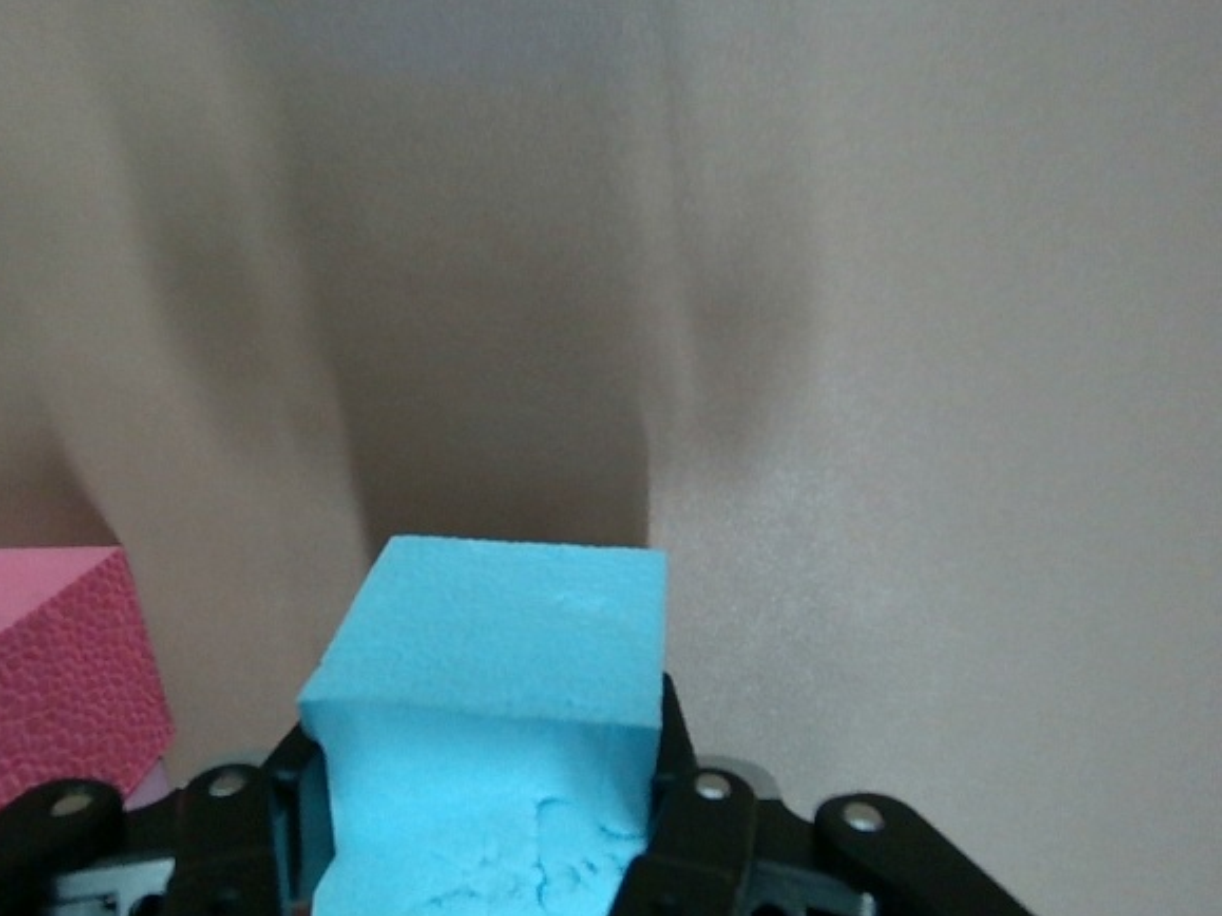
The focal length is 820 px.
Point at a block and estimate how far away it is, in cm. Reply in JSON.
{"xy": [484, 697], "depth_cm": 12.5}
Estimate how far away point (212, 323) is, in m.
0.189
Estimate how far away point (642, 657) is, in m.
0.136
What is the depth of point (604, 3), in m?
0.160
